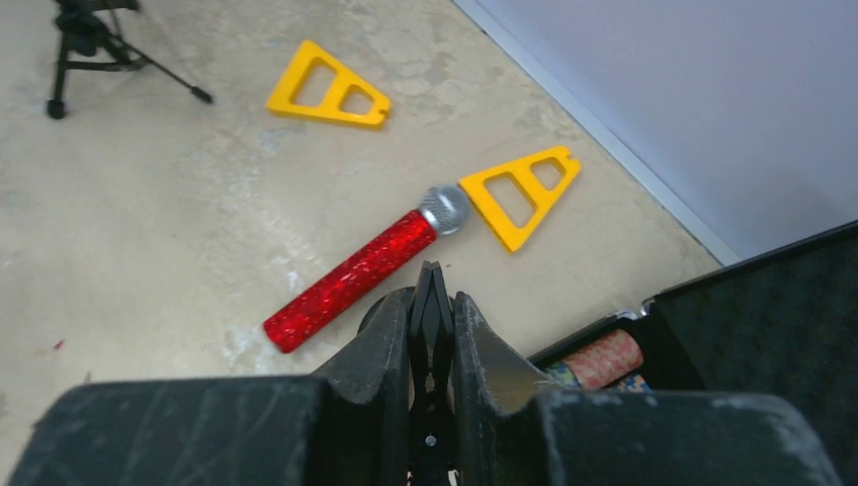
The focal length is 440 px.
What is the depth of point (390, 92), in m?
0.505
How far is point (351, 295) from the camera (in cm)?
41.7
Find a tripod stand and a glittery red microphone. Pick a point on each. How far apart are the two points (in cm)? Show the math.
Tripod stand: pixel (87, 35), depth ~ 40.5 cm
Glittery red microphone: pixel (439, 217), depth ~ 42.7 cm
Gap in the image plane ~ 36.9 cm
Depth gap = 42.7 - 40.5 = 2.2 cm
Total distance = sqrt(gap in the image plane**2 + depth gap**2) = sqrt(36.9**2 + 2.2**2) = 37.0 cm
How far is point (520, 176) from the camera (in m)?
0.474
